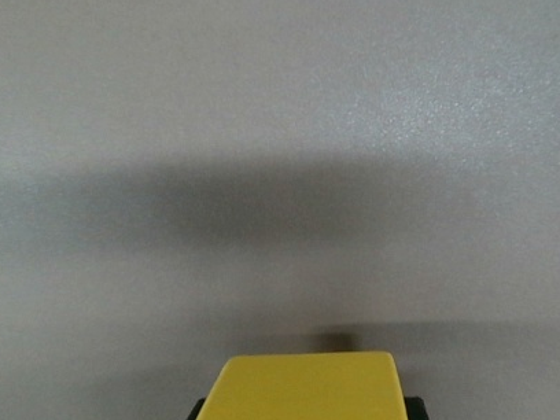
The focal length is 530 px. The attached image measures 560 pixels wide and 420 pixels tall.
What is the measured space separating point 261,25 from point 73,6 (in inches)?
2.36

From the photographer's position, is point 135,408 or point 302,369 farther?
point 135,408

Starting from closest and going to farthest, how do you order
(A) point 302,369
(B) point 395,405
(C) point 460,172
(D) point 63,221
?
(B) point 395,405 → (A) point 302,369 → (C) point 460,172 → (D) point 63,221

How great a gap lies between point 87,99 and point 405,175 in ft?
0.346

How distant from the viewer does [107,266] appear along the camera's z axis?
0.185 meters

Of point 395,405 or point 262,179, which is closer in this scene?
point 395,405

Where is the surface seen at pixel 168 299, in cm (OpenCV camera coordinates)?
(-3.7, 3.0, 18.4)

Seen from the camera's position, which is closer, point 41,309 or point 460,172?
point 460,172

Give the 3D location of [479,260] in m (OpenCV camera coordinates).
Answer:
(0.065, 0.016, 0.167)

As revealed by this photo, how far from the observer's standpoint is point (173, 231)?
18.1 centimetres

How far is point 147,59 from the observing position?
0.176m

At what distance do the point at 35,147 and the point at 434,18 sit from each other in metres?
0.135

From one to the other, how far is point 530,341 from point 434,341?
32 millimetres

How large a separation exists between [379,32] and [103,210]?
107 millimetres

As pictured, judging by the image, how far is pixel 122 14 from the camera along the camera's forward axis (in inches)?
6.93

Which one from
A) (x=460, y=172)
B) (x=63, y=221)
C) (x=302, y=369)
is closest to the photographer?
(x=302, y=369)

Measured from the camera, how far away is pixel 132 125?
17.9 centimetres

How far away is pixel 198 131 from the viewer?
176 millimetres

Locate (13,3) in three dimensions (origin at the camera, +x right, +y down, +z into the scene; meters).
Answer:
(-0.084, -0.065, 0.181)

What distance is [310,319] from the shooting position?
0.178m

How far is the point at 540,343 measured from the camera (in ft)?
0.548

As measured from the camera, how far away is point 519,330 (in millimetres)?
168

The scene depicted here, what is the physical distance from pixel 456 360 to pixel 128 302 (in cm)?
11.3
